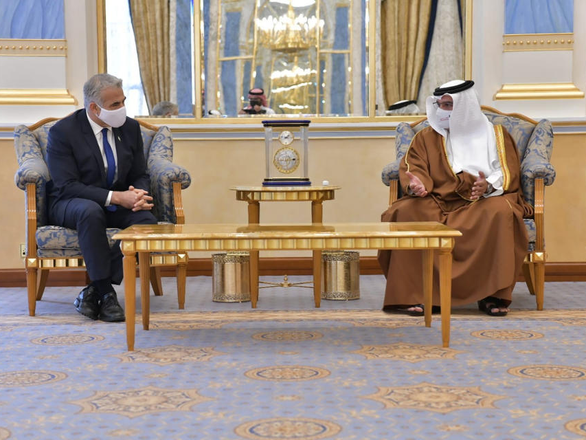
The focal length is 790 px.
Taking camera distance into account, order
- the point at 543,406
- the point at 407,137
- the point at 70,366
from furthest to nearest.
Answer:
the point at 407,137 > the point at 70,366 > the point at 543,406

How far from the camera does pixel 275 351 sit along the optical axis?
3088 mm

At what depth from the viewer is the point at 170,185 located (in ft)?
14.3

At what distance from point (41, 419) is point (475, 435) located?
119cm

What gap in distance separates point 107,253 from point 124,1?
2.51 metres

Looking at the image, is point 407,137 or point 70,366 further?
point 407,137

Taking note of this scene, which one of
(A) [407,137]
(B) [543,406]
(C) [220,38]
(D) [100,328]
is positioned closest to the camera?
(B) [543,406]

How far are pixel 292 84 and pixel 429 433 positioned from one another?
13.2 feet

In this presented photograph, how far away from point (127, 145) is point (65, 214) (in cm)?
52

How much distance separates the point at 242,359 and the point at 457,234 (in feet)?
3.14

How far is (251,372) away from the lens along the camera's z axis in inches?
109

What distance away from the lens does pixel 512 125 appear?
4684 mm

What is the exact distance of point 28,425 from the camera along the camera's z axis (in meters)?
2.18

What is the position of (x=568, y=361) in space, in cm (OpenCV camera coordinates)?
(100, 51, 289)

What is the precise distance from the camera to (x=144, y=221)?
161 inches

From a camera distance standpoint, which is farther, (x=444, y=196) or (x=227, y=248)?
(x=444, y=196)

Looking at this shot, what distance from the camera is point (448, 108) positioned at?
4334mm

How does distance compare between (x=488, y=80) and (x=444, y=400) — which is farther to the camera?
(x=488, y=80)

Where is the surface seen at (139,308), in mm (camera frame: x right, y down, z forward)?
(-823, 472, 4237)

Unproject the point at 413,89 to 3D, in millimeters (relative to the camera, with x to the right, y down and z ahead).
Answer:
(889, -958, 5838)

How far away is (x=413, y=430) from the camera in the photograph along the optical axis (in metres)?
2.11

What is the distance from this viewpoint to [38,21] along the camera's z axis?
515 centimetres

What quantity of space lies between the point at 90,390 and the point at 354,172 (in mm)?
3233
